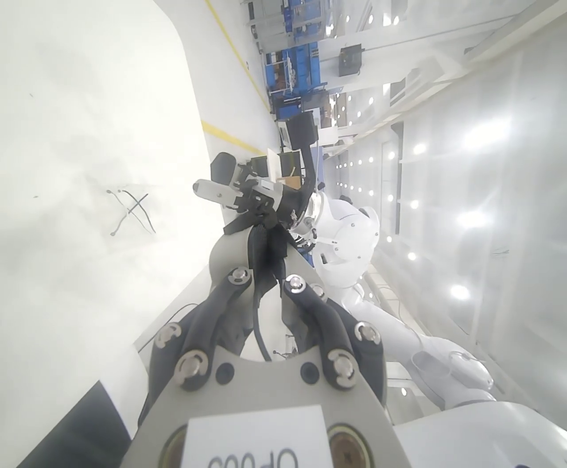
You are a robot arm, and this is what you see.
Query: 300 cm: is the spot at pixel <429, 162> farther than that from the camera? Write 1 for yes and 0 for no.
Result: 1
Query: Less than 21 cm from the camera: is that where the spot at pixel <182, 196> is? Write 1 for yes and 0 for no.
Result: 0
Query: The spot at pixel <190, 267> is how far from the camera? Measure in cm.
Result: 46.5 cm, roughly.
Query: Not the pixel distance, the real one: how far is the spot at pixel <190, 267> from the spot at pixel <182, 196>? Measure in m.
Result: I get 0.169 m.
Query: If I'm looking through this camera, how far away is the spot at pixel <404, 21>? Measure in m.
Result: The spot at pixel <404, 21> sits about 4.289 m away.
